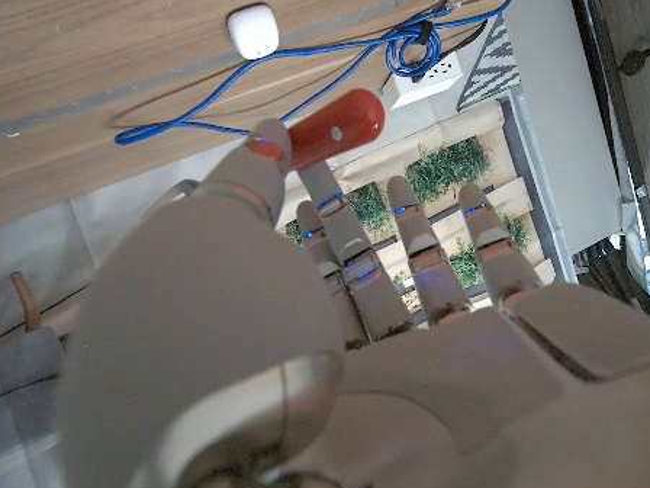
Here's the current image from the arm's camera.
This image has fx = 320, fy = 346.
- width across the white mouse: 4.5 centimetres.
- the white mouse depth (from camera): 30.6 centimetres.
